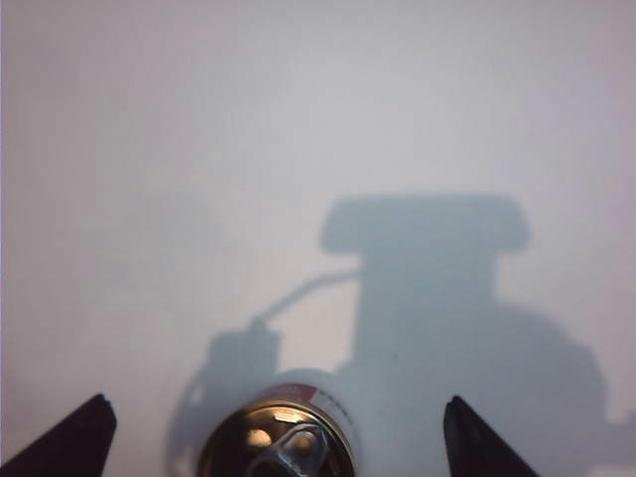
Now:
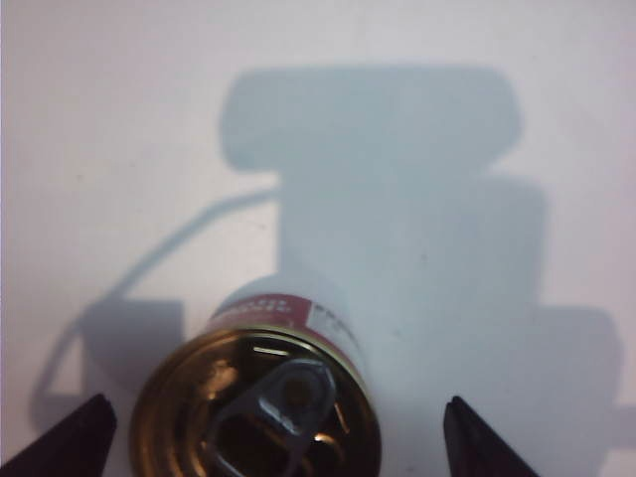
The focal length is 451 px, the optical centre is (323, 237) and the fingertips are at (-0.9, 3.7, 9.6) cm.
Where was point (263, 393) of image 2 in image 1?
[280, 448]
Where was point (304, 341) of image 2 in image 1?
[307, 411]
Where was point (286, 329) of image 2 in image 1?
[296, 403]
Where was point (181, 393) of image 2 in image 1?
[229, 447]
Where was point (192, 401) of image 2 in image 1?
[235, 454]
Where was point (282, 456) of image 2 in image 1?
out of view
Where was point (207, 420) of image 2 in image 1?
[244, 467]
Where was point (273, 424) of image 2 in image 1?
[287, 469]
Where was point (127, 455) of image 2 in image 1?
out of view
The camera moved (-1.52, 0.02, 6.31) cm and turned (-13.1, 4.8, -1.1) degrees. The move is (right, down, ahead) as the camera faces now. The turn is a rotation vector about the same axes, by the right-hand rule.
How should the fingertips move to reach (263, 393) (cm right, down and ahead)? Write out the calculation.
In image 1: (280, 448)
Lens distortion: small
Without the rotation = (280, 448) rotated by (13.1, -4.8, 1.1) degrees = (243, 333)
Parallax in y = 333 − 393 = -60 px
Pixels from centre = 333 − 237 = 96 px
Depth = (focal length × move down − pixels from centre × move ahead) / parallax = (451 × 0.02 − 96 × 6.31) / (-60) = (9.02 − 605.76) / (-60) = -596.74 / (-60) = 9.9 cm
Right of the camera = (x − centre x) × depth / focal length = (263 − 323) × 9.9 / 451 = -1.3 cm
Down from the camera = (y − centre y) × depth / focal length = (393 − 237) × 9.9 / 451 = 3.4 cm
From the fingertips = (right, down, depth) − fingertips = (-1.3, 3.4, 9.9) − (-0.9, 3.7, 9.6) = (-0.4, -0.3, 0.3) cm
Between the fingers? yes
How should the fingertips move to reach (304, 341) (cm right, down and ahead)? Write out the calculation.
In image 1: (307, 411)
Lens distortion: small
Without the rotation = (307, 411) rotated by (13.1, -4.8, 1.1) degrees = (269, 300)
Parallax in y = 300 − 341 = -41 px
Pixels from centre = 300 − 237 = 63 px
Depth = (focal length × move down − pixels from centre × move ahead) / parallax = (451 × 0.02 − 63 × 6.31) / (-41) = (9.02 − 397.53) / (-41) = -388.51 / (-41) = 9.5 cm
Right of the camera = (x − centre x) × depth / focal length = (304 − 323) × 9.5 / 451 = -0.4 cm
Down from the camera = (y − centre y) × depth / focal length = (341 − 237) × 9.5 / 451 = 2.2 cm
From the fingertips = (right, down, depth) − fingertips = (-0.4, 2.2, 9.5) − (-0.9, 3.7, 9.6) = (0.5, -1.5, -0.1) cm
Between the fingers? maybe
